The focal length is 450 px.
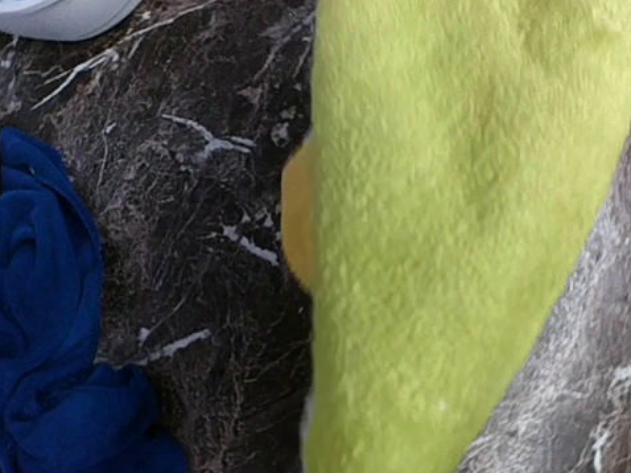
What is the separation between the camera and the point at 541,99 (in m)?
0.067

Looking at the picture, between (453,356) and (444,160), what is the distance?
3.1 centimetres

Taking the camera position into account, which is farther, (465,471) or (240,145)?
(240,145)

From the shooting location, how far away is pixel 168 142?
10.92 inches

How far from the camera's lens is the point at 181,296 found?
25.2 centimetres

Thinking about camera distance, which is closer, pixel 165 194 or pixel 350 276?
pixel 350 276

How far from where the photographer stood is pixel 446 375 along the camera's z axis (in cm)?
6.4

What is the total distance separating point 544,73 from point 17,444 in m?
0.282

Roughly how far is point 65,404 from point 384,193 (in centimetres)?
22.5

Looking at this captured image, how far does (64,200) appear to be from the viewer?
0.257 m

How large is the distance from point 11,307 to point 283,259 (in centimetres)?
17.8

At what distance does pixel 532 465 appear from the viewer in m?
0.209

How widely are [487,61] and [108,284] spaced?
0.251m

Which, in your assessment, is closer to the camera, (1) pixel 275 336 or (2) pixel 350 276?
(2) pixel 350 276

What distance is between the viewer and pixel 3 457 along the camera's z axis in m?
0.192

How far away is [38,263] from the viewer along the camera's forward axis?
0.241 metres

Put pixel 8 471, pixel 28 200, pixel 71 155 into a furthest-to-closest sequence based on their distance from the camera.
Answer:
pixel 71 155
pixel 28 200
pixel 8 471

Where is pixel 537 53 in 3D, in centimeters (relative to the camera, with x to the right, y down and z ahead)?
(3.8, -3.3, 6.8)

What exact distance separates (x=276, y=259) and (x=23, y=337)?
17.3 centimetres

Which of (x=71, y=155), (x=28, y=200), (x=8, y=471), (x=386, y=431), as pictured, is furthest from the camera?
(x=71, y=155)

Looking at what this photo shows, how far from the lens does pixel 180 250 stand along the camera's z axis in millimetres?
258

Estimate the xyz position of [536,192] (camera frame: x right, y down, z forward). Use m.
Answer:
(0.035, -0.007, 0.065)

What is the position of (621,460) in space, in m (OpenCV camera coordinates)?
(0.181, 0.131, 0.202)
